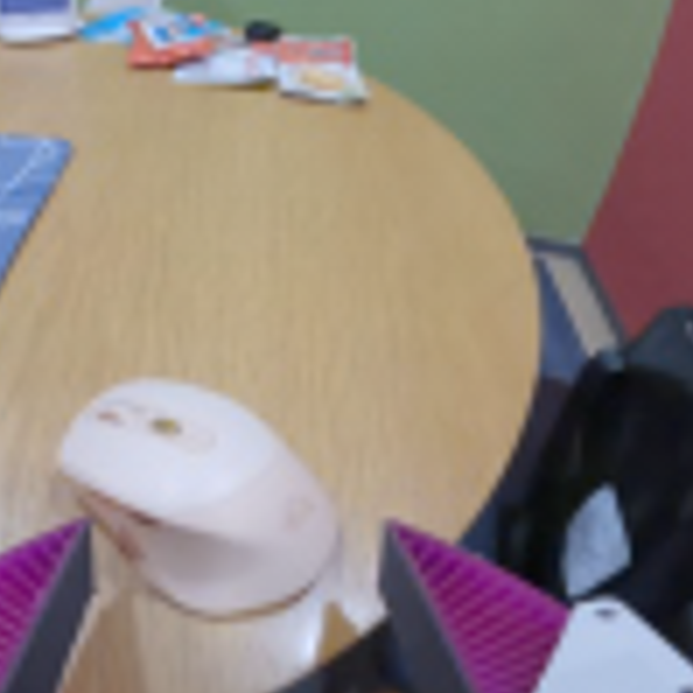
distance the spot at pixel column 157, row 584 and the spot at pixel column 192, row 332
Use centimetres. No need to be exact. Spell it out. fourteen centimetres
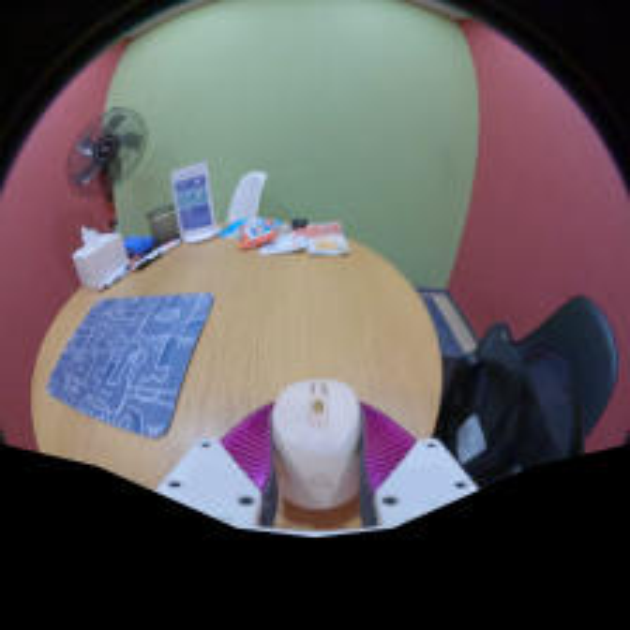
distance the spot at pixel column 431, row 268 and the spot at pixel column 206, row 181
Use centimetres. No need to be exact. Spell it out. one hundred fifty-one centimetres
